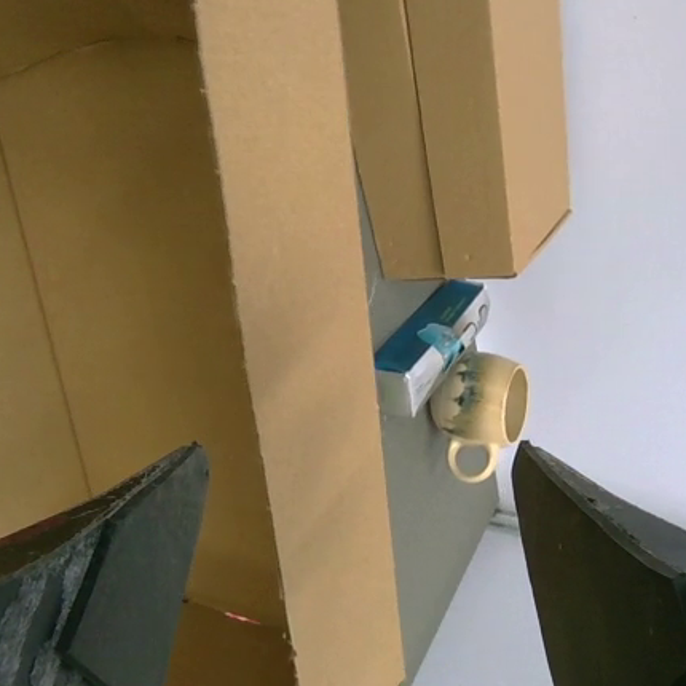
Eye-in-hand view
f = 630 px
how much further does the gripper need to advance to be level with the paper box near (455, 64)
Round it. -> 15in.
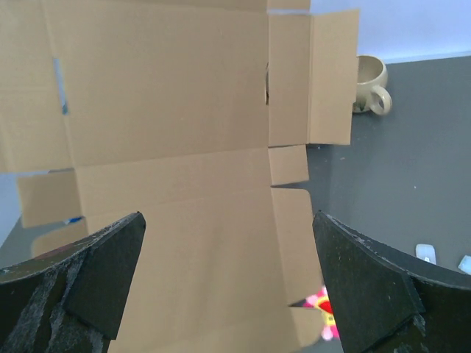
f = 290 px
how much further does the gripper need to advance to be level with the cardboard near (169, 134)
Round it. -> 8in.
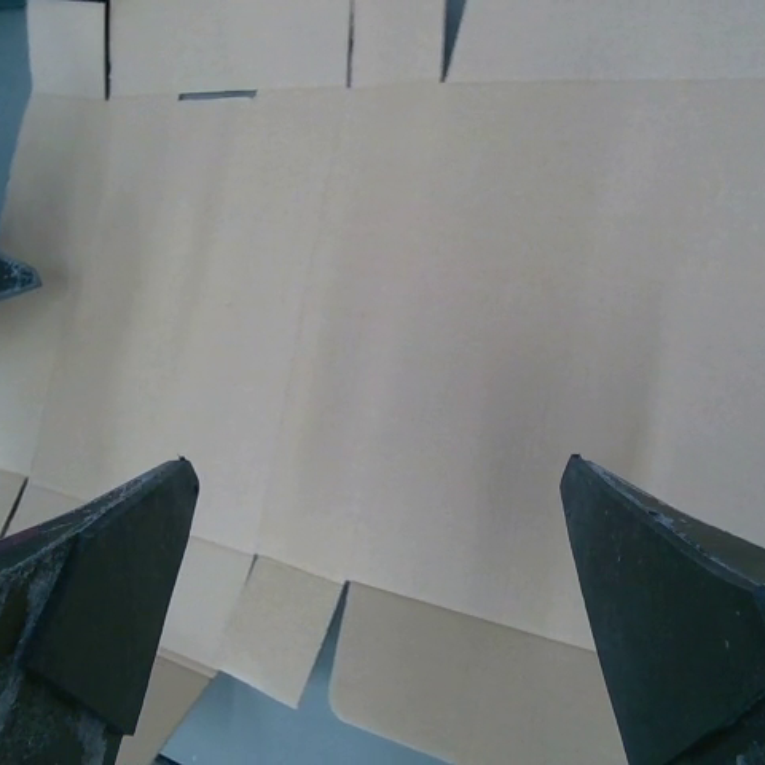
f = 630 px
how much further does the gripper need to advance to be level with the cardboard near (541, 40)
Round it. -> 10in.
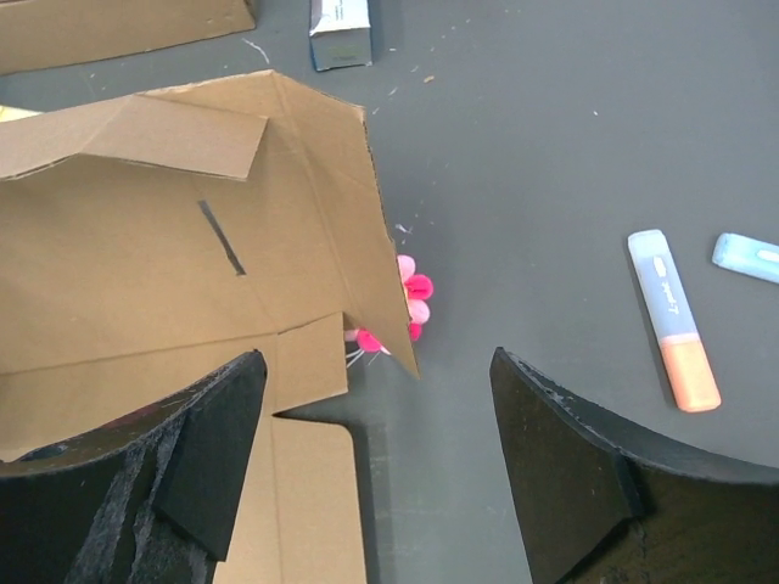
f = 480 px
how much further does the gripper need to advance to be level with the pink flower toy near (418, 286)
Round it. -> 5in.
